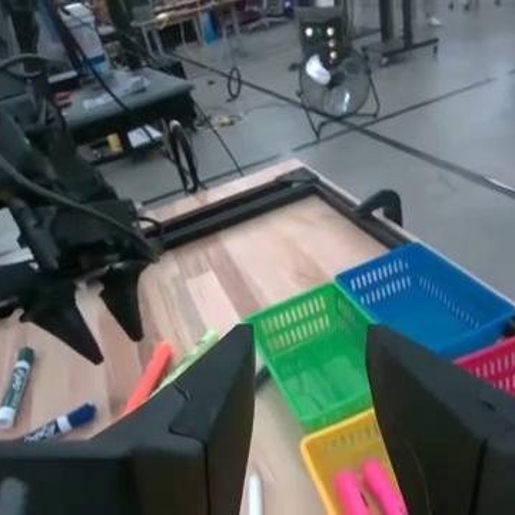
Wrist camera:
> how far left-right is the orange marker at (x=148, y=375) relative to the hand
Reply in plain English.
That's 14.2cm left.
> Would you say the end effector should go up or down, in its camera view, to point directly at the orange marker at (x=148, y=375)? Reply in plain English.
Down from the camera's view.
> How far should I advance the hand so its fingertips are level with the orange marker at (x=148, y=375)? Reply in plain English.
I'd say 34.1cm.
